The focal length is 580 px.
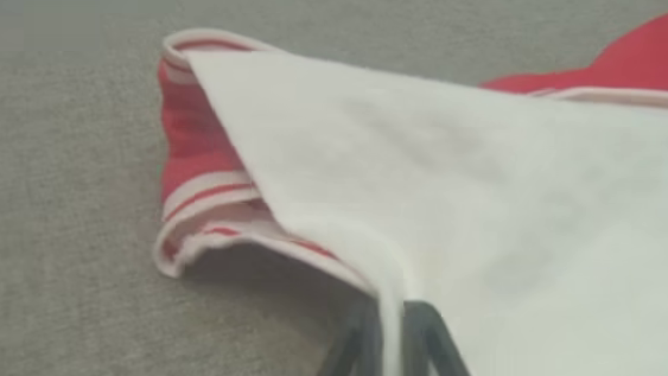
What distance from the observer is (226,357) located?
0.116 metres

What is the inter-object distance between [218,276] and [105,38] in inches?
5.36

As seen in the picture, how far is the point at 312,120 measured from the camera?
0.128m

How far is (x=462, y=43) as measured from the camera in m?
0.231

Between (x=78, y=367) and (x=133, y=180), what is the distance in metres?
0.058

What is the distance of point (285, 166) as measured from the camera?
0.124m

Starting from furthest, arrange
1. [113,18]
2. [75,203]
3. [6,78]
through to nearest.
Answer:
[113,18] > [6,78] > [75,203]

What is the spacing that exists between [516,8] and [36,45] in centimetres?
19.2

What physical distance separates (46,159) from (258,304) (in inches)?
3.12

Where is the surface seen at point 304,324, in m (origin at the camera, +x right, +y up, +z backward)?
(-0.006, -0.029, -0.122)

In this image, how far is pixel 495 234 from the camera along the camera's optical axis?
11.6 centimetres

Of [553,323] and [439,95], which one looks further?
[439,95]

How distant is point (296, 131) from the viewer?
127 mm

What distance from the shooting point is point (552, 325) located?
0.107 m

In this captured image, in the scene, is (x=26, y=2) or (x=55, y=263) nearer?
(x=55, y=263)

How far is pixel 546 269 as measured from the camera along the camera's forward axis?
113mm

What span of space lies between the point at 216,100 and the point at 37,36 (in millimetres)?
139

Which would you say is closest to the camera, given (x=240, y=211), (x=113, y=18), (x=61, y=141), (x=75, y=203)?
(x=240, y=211)

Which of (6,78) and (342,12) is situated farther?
(342,12)

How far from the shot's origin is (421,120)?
12.5 cm

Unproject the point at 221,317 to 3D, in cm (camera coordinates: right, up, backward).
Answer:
(-2.4, -2.8, -12.4)

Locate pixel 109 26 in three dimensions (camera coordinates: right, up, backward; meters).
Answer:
(-0.084, 0.060, -0.242)

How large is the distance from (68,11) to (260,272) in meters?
0.176
